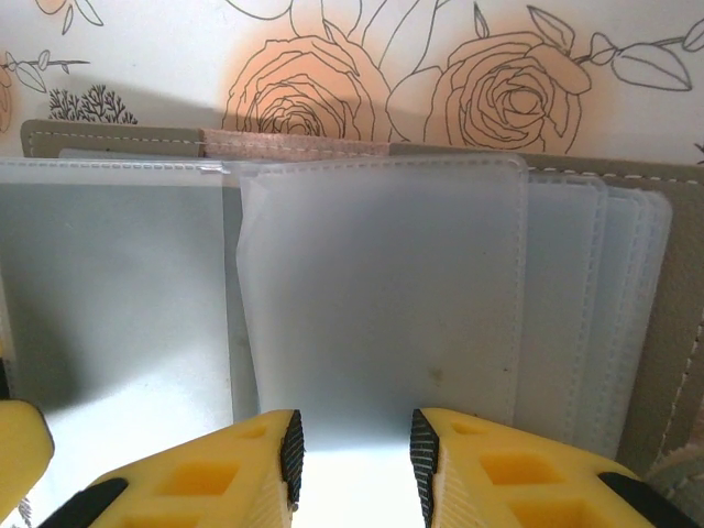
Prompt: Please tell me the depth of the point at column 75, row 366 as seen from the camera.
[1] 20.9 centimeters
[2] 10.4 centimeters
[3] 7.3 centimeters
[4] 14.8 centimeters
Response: 2

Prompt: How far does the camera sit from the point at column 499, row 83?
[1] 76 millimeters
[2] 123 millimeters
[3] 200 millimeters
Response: 1

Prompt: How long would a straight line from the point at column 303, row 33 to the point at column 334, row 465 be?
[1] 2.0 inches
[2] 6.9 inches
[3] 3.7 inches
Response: 3

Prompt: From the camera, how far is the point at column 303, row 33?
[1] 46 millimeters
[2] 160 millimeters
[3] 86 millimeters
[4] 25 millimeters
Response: 3

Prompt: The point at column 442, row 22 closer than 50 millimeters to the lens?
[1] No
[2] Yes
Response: 1

